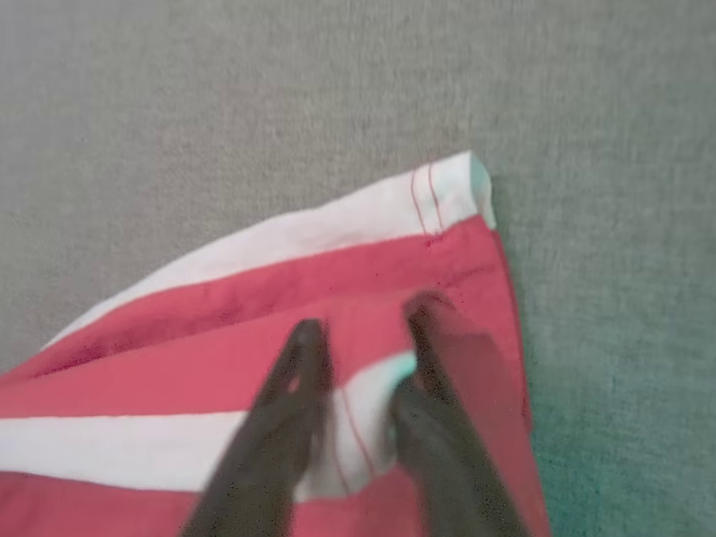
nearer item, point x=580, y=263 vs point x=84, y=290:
point x=580, y=263
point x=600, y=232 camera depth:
5.0in
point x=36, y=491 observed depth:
8.0in
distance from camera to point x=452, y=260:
5.3in
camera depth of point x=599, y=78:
5.0in
